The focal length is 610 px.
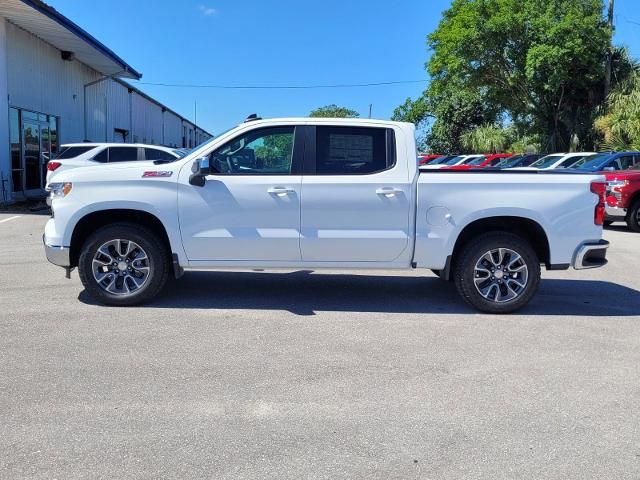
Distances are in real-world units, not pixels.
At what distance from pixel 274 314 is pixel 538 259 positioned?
2846 mm

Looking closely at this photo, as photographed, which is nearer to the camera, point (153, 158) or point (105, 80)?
point (153, 158)

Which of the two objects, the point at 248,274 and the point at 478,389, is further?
the point at 248,274

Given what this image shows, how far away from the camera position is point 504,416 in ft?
12.8

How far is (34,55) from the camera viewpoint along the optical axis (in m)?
20.1

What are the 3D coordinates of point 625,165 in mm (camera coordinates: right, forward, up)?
(7611, 15195, 1856)

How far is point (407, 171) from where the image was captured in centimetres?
622

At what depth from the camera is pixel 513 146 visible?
37.1 metres

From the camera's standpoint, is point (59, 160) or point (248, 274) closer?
point (248, 274)

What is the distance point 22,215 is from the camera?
1519cm

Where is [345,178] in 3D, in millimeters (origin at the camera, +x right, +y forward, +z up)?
(258, 6180, 623)

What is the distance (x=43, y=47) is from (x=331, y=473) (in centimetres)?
2159

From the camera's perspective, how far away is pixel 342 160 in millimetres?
6297

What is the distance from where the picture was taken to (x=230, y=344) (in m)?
5.21

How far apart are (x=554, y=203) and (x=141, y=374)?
169 inches

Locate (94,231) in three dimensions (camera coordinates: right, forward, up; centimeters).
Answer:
(-235, 636, 9)

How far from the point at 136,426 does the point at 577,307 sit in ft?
16.7

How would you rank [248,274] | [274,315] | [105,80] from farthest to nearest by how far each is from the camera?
1. [105,80]
2. [248,274]
3. [274,315]

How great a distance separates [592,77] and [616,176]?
20.1 m

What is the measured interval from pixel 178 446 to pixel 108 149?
45.3ft

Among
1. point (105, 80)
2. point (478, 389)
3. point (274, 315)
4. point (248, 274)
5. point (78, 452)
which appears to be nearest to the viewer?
point (78, 452)

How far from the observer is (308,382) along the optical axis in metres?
4.40

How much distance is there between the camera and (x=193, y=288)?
7.30m
